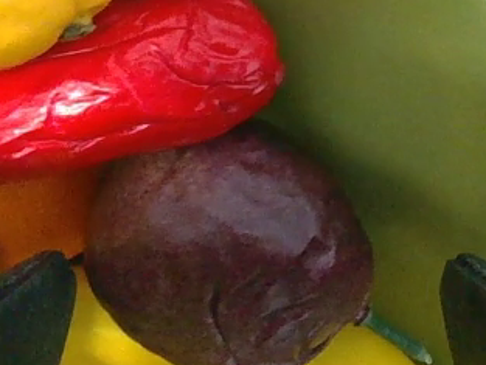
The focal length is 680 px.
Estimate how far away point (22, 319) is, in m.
0.123
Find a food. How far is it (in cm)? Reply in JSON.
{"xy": [227, 260], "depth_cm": 13.4}
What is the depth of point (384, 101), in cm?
14.1
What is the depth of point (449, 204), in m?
0.150
